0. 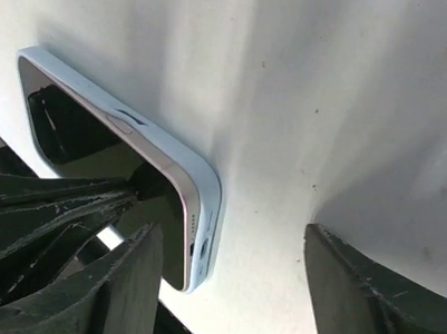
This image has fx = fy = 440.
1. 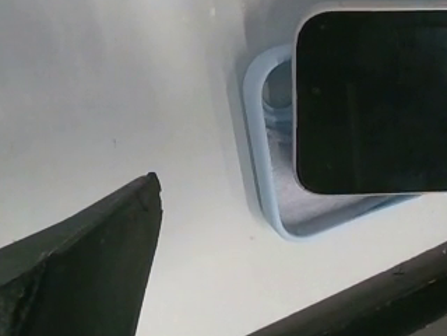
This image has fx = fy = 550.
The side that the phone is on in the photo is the right.
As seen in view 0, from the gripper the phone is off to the left.
